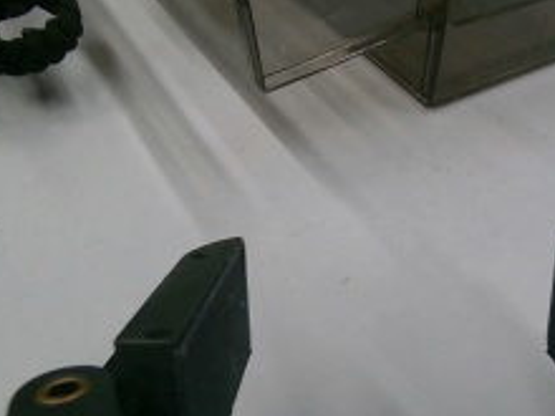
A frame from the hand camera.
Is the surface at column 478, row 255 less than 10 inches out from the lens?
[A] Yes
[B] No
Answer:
[A] Yes
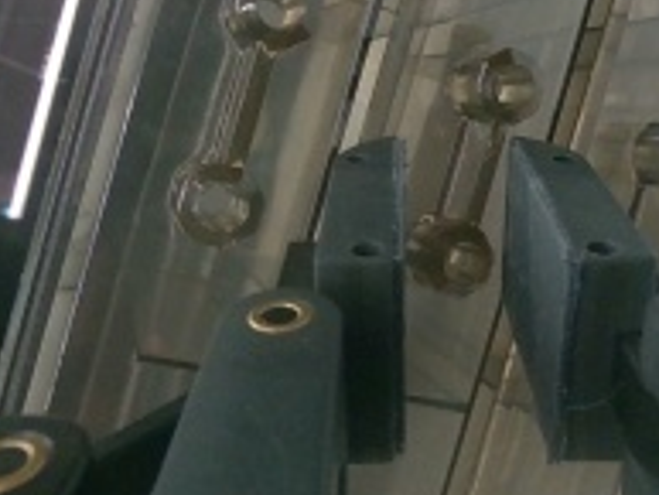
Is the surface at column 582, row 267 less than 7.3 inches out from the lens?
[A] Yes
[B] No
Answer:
[A] Yes
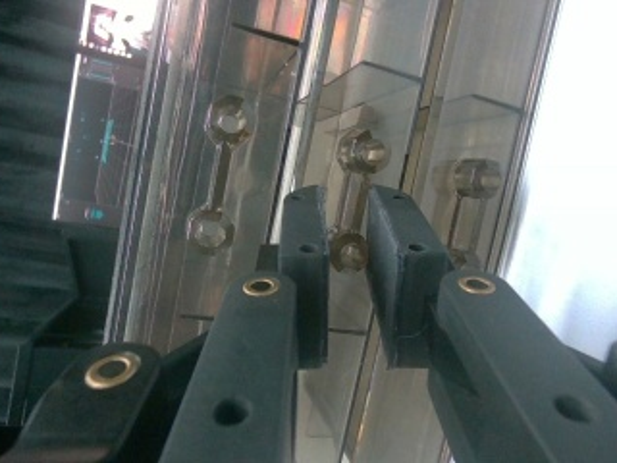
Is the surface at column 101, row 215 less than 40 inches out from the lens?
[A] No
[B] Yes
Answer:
[A] No
